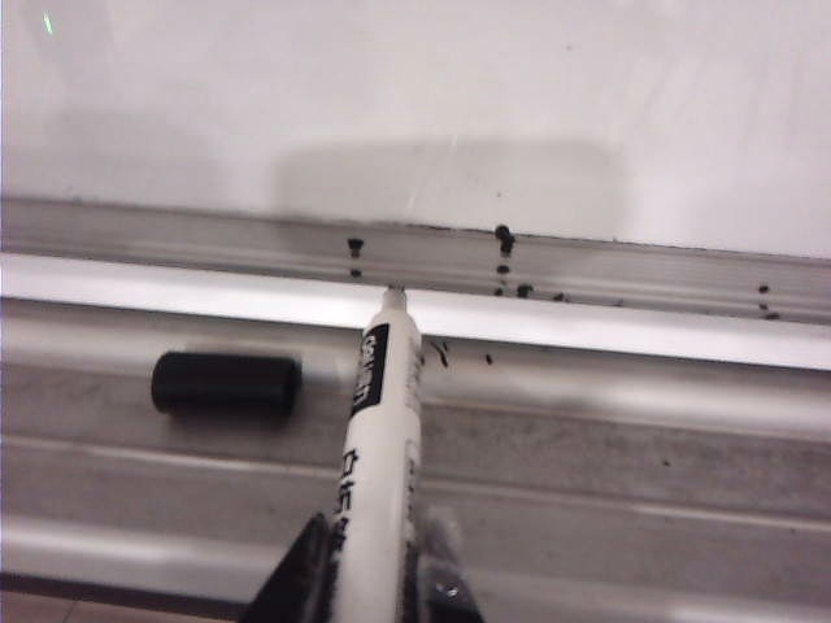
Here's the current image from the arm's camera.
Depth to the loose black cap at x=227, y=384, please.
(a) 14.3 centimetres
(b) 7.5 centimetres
(a) 14.3 centimetres
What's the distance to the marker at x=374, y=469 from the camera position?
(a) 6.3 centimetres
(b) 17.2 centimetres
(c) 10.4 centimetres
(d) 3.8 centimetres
(c) 10.4 centimetres
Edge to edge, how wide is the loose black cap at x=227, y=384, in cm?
1.7 centimetres
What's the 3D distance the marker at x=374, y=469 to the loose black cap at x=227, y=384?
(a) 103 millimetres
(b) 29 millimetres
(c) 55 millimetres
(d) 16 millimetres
(c) 55 millimetres
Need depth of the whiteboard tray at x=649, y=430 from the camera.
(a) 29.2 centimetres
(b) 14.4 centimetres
(b) 14.4 centimetres
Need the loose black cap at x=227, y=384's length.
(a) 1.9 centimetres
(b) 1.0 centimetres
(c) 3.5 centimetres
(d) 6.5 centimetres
(c) 3.5 centimetres
